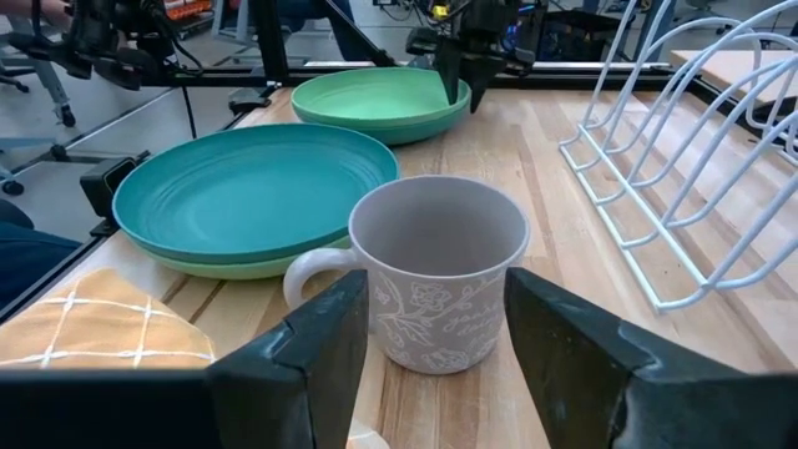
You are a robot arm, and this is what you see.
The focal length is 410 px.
Is the gripper pointing at the cup located at (439, 230) tightly enough, meaning within 1in?
No.
Which way should I jog the tool to line it up with the darker teal plate located at (245, 197), left or right?
left
Determine how far the end effector tips are from the tan checked cloth located at (97, 326). Measure in inches. Leave out the unit.
7.5
you're the gripper. is the light green plate located at (269, 268) less than 6in from your fingertips?
No.
Estimate how far from the lens the darker teal plate located at (245, 197) is. Measure in inches. Leave out the unit.
16.9
